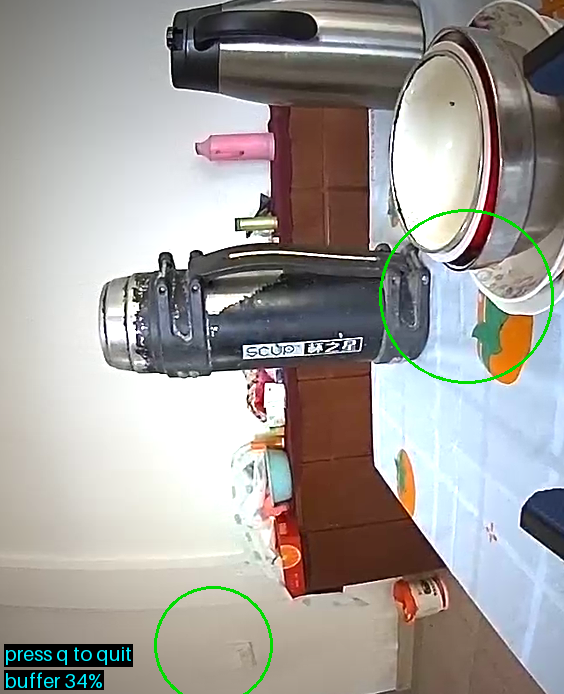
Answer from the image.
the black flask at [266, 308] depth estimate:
0.52 m
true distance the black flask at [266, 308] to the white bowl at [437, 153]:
0.26 m
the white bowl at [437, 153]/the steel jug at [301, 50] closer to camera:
The white bowl
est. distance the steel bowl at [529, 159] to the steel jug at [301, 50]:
0.35 m
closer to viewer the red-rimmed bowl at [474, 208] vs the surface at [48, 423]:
The red-rimmed bowl at [474, 208]
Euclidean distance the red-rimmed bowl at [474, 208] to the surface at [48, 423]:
2.87 m
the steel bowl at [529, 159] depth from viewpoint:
0.20 m
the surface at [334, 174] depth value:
2.14 m
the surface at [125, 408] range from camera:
2.73 m
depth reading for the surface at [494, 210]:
0.22 m
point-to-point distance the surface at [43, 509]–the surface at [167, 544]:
0.75 m
